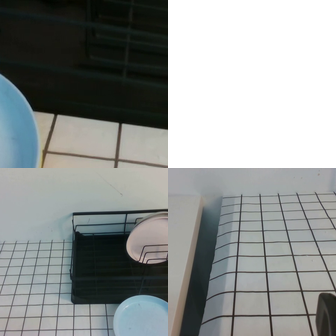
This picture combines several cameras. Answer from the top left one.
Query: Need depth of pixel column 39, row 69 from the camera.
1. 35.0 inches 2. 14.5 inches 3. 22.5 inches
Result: 2
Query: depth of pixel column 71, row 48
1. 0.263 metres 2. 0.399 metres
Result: 2
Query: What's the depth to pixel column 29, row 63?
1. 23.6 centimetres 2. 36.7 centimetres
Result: 2
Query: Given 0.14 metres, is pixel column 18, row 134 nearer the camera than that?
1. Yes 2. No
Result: 2
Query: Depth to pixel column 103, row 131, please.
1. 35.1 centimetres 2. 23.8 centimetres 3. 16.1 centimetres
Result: 1
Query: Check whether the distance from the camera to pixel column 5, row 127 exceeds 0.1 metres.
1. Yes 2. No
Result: 1
